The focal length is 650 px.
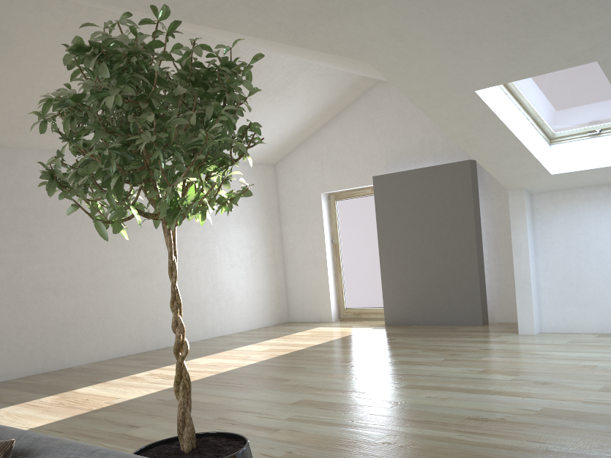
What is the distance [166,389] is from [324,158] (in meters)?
5.56

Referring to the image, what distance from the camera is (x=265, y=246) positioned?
1115 cm

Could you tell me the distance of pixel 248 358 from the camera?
301 inches

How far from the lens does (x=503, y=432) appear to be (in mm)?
3818

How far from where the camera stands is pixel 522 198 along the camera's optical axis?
24.7ft

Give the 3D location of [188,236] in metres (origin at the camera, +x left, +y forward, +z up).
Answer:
(1.77, 9.95, -0.12)

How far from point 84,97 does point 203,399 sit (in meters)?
4.11

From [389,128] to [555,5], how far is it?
5.33 metres

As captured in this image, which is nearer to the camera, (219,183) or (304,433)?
(219,183)

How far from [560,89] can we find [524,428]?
3.64m

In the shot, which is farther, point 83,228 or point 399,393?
point 83,228

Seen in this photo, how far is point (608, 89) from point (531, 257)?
218 centimetres

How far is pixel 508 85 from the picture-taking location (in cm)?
627

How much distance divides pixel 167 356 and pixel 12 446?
263 inches

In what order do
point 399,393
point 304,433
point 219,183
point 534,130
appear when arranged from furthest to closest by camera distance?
point 534,130 → point 399,393 → point 304,433 → point 219,183

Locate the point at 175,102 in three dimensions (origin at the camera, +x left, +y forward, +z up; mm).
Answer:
(426, 2208, 416)

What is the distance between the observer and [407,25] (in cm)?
511

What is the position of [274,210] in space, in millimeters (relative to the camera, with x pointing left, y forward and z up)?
(531, 11413, 317)

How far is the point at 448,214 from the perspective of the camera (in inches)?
352

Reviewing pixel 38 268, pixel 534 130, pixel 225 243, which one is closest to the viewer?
pixel 534 130

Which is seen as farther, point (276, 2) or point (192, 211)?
point (276, 2)

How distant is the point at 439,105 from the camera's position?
6129mm

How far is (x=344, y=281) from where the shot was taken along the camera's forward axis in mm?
10851
